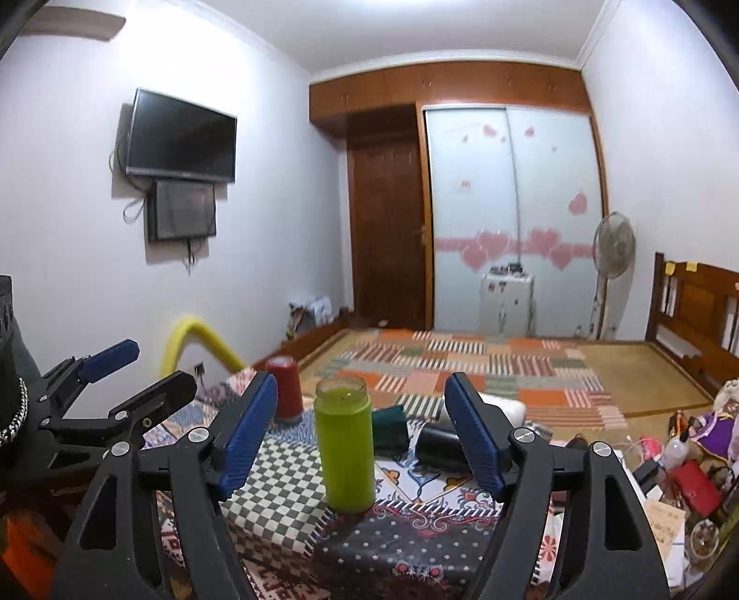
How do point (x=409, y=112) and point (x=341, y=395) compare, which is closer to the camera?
point (x=341, y=395)
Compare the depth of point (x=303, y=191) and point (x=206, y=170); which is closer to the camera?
point (x=206, y=170)
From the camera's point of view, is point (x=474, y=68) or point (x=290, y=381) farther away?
point (x=474, y=68)
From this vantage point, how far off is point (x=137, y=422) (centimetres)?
approximately 8 centimetres
